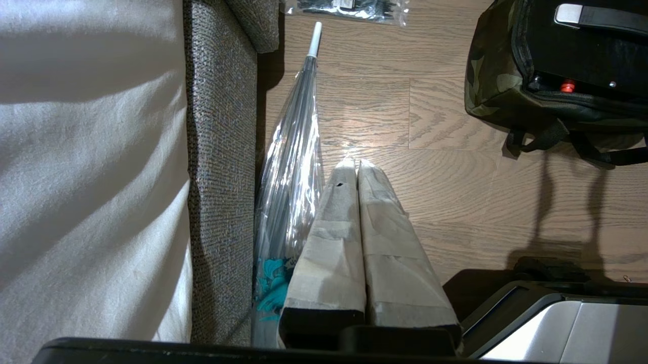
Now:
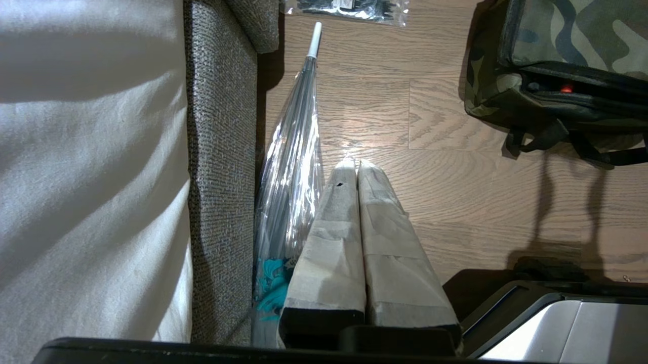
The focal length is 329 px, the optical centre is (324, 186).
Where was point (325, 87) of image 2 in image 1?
[325, 87]
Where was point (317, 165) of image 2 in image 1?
[317, 164]
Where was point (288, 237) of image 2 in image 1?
[288, 237]
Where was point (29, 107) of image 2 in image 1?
[27, 108]
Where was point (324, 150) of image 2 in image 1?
[324, 150]
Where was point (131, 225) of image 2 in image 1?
[131, 226]
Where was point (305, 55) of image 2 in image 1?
[305, 55]
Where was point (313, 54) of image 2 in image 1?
[313, 54]
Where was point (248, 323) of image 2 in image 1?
[248, 324]
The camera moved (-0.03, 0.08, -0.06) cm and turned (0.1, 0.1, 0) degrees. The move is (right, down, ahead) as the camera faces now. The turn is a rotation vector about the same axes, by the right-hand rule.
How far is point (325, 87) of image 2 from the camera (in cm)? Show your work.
Same point in image 1: (325, 87)
Lens distortion: small
Corrected for the turn = (325, 87) rotated by (-0.1, -0.1, 0) degrees = (324, 88)
Shift in x = 324 - 325 = -1 px, too small to triangulate
Depth by eye ≈ 60.4 cm
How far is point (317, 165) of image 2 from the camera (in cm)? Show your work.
Same point in image 1: (317, 164)
Lens distortion: small
Corrected for the turn = (317, 164) rotated by (-0.1, -0.1, 0) degrees = (316, 165)
Shift in x = 316 - 317 = -1 px, too small to triangulate
Depth by eye ≈ 57.7 cm
